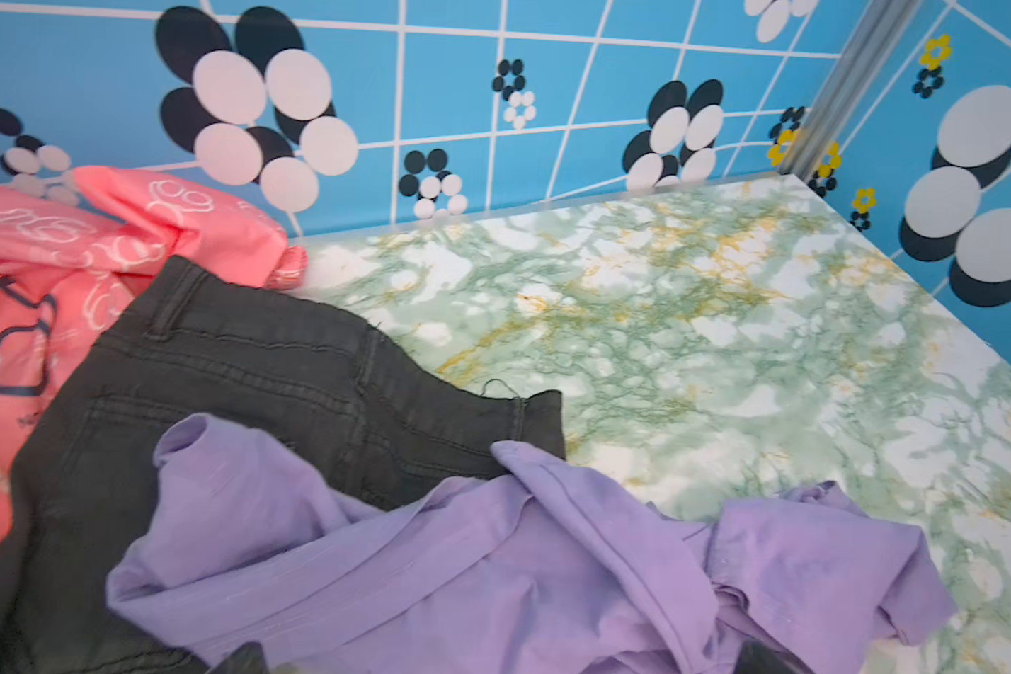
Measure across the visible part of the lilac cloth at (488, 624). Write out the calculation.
Real size ≈ 41.0 cm
Opposite edges: (108, 575), (858, 672)
Size in pixels = √((858 − 108)² + (672 − 575)²) = 756 px
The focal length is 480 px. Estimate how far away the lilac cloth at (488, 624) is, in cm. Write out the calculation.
Distance = focal length × real size / size in pixels = 480 × 41.0 / 756 = 26.0 cm
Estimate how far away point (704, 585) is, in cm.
25.4
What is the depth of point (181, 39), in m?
0.38
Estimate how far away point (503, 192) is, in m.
0.60
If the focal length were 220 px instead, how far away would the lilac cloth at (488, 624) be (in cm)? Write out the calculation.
Distance = focal length × real size / size in pixels = 220 × 41.0 / 756 = 11.9 cm
